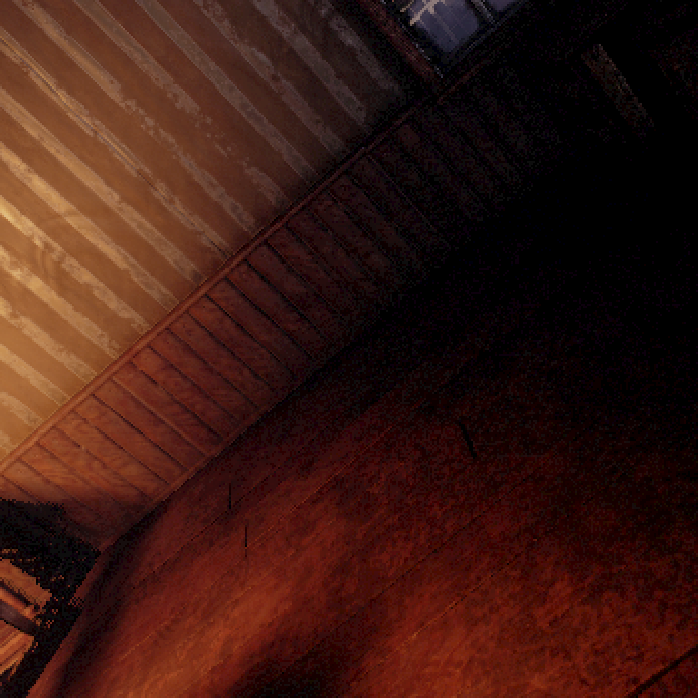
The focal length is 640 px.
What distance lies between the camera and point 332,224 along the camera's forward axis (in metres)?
3.68

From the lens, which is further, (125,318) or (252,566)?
(125,318)

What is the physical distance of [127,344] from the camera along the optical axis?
399cm

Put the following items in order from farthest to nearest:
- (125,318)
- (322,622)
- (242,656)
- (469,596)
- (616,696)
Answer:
(125,318), (242,656), (322,622), (469,596), (616,696)

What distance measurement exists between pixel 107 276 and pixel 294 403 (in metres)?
1.30

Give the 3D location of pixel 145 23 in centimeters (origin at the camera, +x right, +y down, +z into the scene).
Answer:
(-104, -168, 319)

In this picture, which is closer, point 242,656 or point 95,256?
point 242,656

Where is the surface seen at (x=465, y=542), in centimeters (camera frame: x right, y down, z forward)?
(38, 60, 217)

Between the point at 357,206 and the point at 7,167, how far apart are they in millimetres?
1865

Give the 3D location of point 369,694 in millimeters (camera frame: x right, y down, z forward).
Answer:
(73, 982, 2070)

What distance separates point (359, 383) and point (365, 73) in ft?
5.53

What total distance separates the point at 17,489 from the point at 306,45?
3.20m

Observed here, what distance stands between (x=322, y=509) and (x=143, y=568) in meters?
1.49

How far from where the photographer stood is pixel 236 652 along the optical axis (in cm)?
272

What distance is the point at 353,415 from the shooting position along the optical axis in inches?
131

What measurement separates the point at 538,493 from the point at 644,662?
612mm

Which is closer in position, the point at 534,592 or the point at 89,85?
the point at 534,592

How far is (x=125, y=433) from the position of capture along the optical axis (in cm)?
422

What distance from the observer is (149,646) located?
326 cm

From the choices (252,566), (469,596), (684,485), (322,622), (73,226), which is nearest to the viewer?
(684,485)

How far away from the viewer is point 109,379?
4.05 metres

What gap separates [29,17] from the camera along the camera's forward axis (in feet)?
10.4

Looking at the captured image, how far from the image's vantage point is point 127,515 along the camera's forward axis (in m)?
4.48
